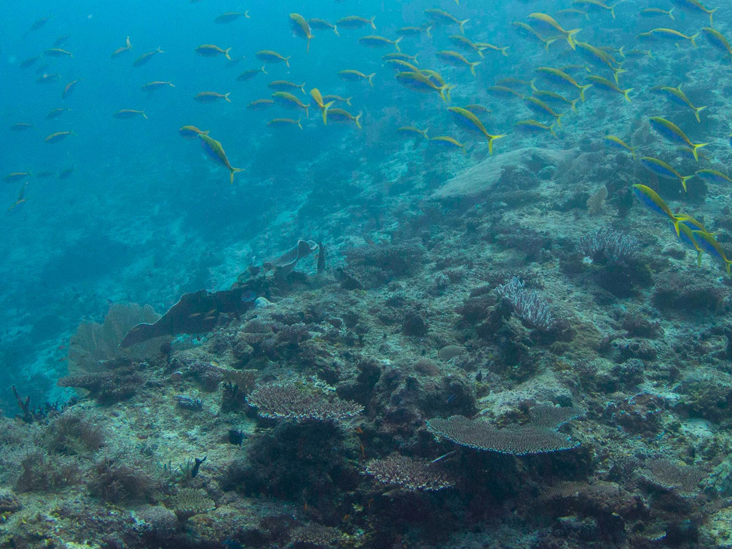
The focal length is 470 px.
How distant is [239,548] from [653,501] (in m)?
2.77

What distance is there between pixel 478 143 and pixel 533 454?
14091mm

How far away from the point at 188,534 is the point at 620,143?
8.28 m

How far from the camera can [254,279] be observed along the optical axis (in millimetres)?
7994

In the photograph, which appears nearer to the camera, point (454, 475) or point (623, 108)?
point (454, 475)

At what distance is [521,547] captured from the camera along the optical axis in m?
3.10

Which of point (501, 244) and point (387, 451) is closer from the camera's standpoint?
point (387, 451)

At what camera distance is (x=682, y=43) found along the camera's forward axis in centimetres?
1555

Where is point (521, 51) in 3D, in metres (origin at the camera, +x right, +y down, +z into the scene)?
(7.32, -10.48, 20.95)

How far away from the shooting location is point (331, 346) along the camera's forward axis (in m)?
5.37

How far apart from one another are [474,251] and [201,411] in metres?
5.06

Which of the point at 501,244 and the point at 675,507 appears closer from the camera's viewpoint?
the point at 675,507

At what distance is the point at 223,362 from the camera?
575cm

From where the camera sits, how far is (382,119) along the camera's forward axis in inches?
797

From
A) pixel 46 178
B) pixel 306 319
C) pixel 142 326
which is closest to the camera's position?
pixel 306 319

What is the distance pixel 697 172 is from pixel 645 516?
4.90m

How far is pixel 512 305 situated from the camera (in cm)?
544

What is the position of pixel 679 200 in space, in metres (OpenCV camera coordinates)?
(5.88, -1.40, 8.48)

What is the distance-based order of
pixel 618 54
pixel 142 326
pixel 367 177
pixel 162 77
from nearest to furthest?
1. pixel 142 326
2. pixel 618 54
3. pixel 367 177
4. pixel 162 77

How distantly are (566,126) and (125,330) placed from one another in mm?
12773

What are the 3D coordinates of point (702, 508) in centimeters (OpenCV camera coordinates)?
(227, 155, 323)

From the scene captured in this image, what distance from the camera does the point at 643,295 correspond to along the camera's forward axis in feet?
19.8

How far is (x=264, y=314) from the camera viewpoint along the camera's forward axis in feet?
21.6
